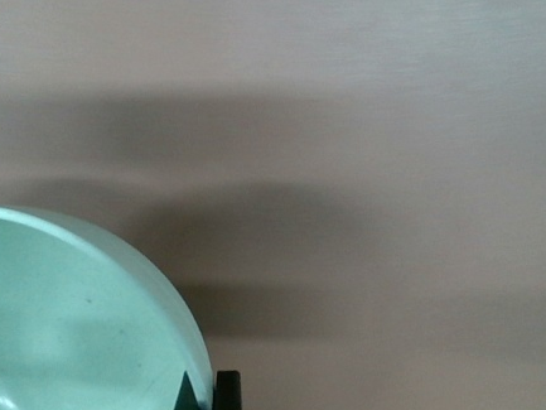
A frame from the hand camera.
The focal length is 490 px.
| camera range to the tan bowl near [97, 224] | no tan bowl in this image |
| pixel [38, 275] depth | 0.170 meters |
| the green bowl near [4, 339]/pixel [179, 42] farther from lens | pixel [179, 42] |
